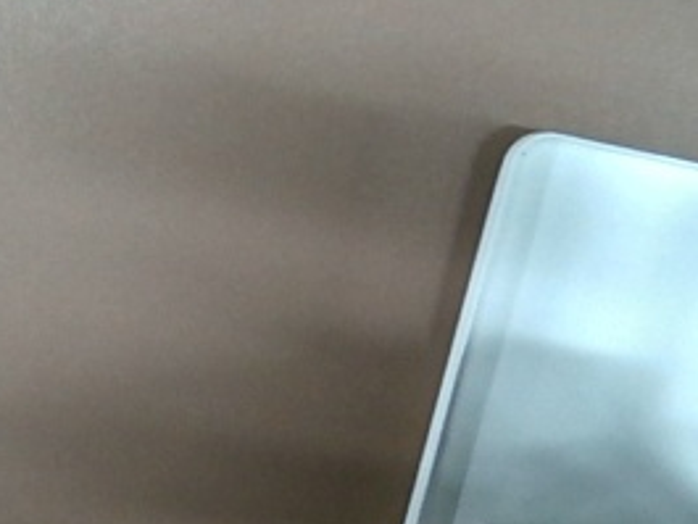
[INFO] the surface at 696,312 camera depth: 0.304 m
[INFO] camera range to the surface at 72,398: 0.286 m
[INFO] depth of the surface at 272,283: 0.289 m
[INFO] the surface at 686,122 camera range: 0.297 m
